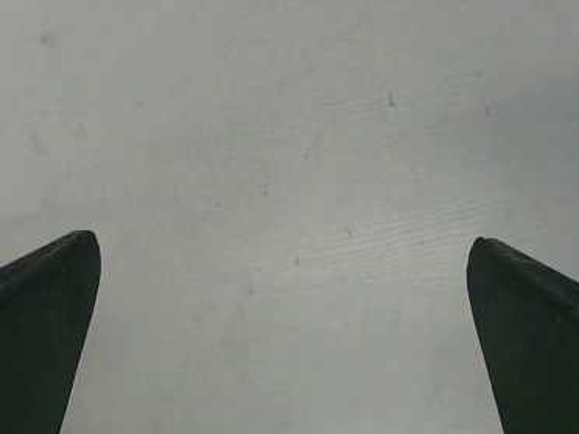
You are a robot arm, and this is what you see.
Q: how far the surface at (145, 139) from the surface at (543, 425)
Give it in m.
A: 0.390 m or so.
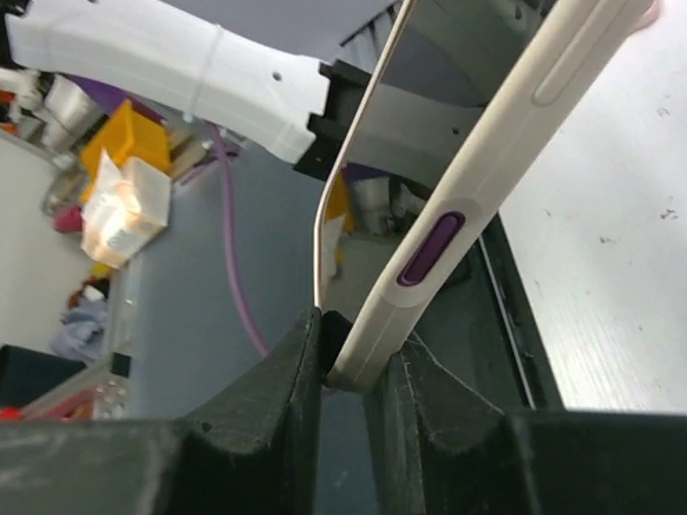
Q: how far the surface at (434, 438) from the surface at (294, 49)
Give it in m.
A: 0.709 m or so.
